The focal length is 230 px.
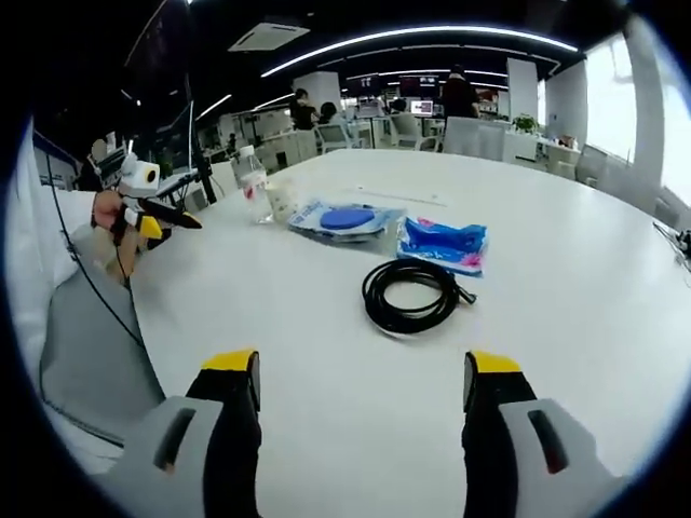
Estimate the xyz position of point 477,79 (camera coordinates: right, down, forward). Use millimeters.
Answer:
(2920, -4187, 3741)

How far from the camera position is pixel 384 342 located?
0.716 ft

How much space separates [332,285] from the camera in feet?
0.985

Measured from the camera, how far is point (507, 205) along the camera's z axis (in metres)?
0.446

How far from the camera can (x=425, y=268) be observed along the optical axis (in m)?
0.281

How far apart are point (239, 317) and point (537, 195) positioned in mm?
752

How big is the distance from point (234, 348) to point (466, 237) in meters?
0.344

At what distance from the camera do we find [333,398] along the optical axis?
0.172m

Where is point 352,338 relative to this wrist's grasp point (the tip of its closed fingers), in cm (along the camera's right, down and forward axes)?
(-1.6, 3.5, 10.0)

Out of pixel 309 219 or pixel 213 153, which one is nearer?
pixel 309 219

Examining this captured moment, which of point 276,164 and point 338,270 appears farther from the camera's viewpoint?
point 276,164

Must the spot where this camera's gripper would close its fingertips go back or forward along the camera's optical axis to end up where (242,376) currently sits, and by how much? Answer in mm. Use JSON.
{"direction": "back", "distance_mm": 51}

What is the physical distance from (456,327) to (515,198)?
1.504ft

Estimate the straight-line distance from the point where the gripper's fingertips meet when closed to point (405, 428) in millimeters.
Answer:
94

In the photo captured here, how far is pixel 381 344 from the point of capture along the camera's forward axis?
0.216 meters

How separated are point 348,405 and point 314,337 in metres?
0.087

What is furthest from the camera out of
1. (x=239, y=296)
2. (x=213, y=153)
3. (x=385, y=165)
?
(x=213, y=153)

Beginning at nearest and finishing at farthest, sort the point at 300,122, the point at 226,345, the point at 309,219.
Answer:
the point at 226,345 < the point at 309,219 < the point at 300,122

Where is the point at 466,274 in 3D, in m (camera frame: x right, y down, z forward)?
(0.149, 0.031, 0.284)

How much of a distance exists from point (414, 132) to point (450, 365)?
116.90 inches

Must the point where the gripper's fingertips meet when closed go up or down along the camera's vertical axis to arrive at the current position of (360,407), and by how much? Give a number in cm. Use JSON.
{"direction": "down", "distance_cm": 7.9}

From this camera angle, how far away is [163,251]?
455 mm

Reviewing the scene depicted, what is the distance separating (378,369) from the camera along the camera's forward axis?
0.193 m

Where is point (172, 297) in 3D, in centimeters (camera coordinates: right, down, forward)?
(-33.1, 8.1, 30.2)

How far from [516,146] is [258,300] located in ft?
18.403

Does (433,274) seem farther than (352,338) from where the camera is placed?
Yes

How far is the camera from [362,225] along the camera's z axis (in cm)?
38.9
